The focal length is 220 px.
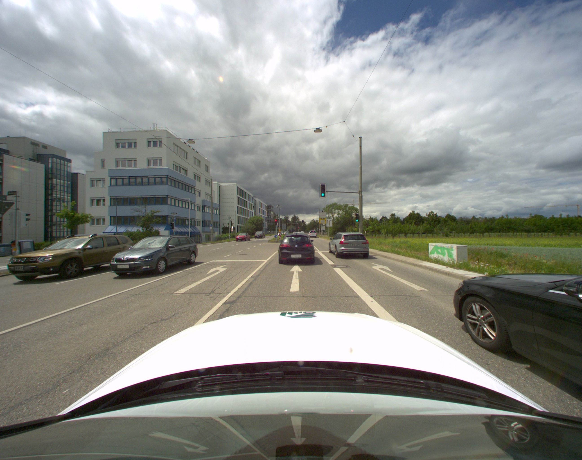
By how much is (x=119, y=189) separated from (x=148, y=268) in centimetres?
4290

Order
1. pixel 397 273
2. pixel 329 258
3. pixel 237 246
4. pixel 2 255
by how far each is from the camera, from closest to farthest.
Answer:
1. pixel 397 273
2. pixel 329 258
3. pixel 237 246
4. pixel 2 255

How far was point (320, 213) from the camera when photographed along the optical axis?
67181mm

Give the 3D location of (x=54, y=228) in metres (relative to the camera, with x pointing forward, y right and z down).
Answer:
(48.56, -53.65, -0.14)

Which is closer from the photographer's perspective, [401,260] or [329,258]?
[401,260]

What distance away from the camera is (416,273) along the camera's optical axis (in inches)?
299

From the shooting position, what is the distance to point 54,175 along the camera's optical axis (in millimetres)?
48770

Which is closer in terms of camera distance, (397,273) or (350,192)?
(397,273)

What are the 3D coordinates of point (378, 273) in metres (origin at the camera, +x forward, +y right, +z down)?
(7.73, 2.95, 1.55)

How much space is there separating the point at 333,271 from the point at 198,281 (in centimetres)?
466

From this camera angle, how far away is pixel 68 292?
234 inches

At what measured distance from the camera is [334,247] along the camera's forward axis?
43.6ft

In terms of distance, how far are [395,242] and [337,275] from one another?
29.1 meters

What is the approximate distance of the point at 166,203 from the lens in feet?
131

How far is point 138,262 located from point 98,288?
210cm

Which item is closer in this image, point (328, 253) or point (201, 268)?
point (201, 268)

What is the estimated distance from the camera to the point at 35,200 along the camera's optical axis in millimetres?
45148

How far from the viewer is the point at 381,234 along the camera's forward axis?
215ft

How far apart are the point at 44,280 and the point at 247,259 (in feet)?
25.1

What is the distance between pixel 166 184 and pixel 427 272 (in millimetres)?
44032

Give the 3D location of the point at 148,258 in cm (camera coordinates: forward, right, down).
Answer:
(830, -559, 111)

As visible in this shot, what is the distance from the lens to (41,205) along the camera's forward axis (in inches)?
1820

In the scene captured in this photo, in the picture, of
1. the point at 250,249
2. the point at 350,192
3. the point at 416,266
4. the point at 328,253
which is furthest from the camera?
the point at 350,192
